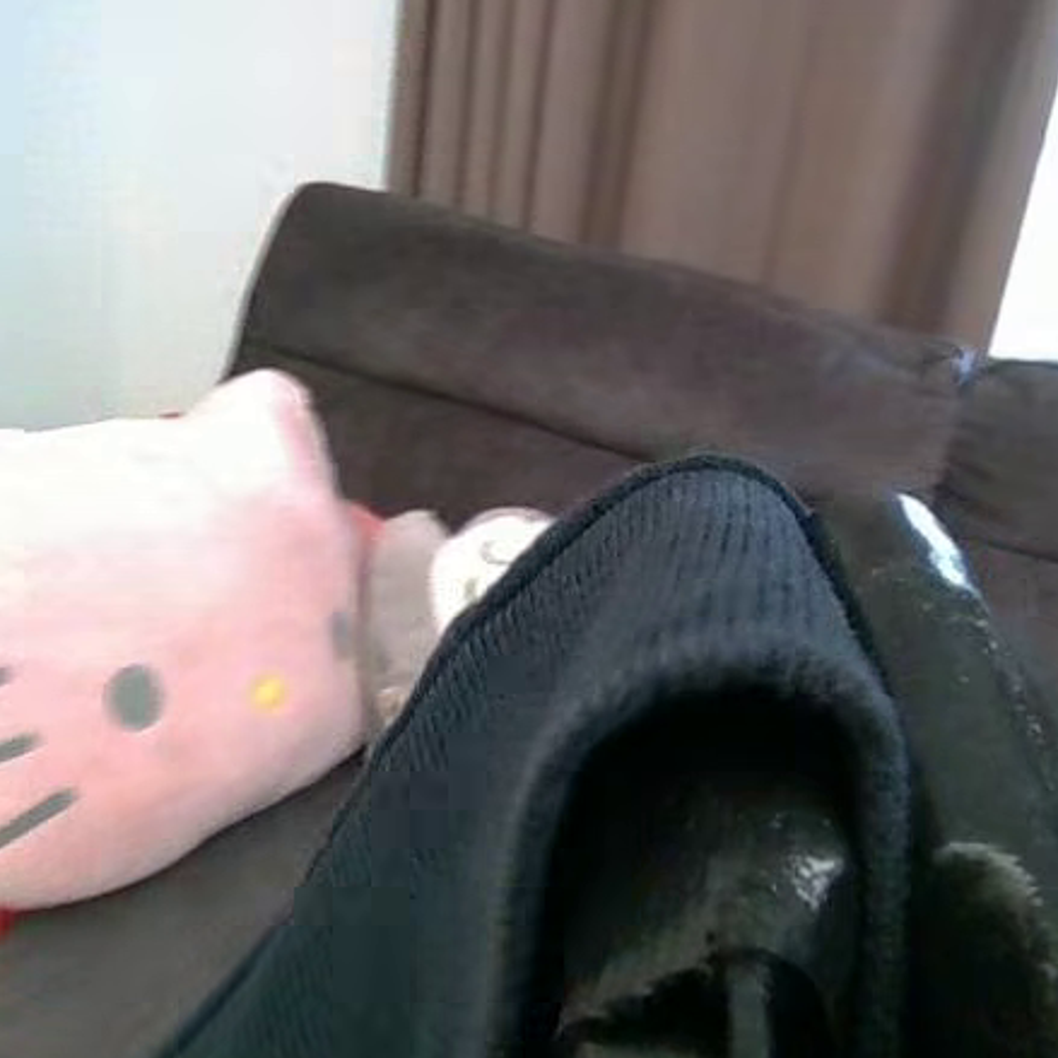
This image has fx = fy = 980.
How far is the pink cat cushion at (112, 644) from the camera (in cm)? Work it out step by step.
True size ≈ 32.5 cm
Edge pixels: (107, 422), (119, 884)
Size in the image = √((119 − 107)² + (884 − 422)²) = 462 px
Depth = focal length × true size ÷ size in the image = 980 × 32.5 ÷ 462 = 68.9 cm
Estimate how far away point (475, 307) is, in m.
1.027
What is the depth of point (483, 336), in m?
1.018
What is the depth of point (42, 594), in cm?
60.7
